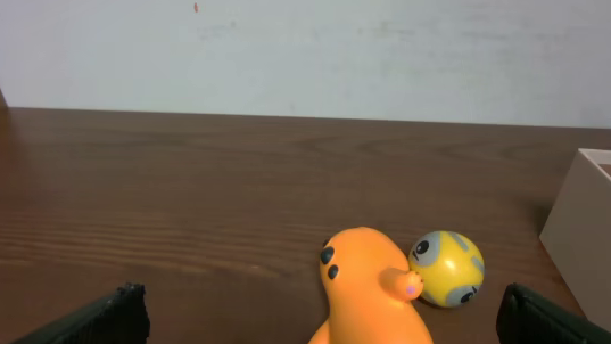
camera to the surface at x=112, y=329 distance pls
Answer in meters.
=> Looks like 0.082 meters.
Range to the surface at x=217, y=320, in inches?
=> 11.1 inches from the camera.
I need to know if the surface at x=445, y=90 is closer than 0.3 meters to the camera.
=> No
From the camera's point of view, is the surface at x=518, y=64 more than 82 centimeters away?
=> No
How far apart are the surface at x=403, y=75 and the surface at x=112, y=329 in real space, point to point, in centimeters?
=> 55.7 centimeters
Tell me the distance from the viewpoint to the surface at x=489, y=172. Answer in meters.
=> About 0.472 meters.
